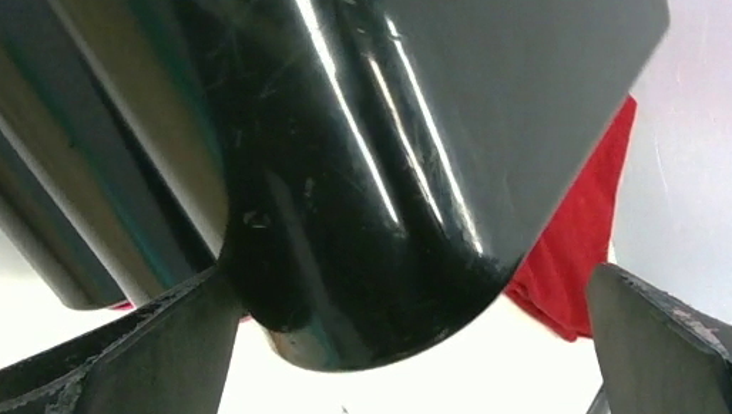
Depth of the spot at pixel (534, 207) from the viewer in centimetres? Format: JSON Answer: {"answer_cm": 13.5}
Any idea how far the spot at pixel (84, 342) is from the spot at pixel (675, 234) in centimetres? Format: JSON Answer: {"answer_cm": 68.3}
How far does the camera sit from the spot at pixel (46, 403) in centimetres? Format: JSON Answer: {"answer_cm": 7.4}
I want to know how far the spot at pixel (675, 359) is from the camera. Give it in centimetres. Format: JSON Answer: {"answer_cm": 9.5}
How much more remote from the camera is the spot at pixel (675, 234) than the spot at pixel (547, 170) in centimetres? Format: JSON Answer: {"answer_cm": 51.9}
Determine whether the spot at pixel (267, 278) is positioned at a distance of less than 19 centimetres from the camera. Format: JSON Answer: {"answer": true}
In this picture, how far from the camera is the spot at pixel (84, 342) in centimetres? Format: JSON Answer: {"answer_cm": 9.7}
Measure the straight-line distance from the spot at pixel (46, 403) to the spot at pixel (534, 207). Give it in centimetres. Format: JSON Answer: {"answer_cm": 9.9}
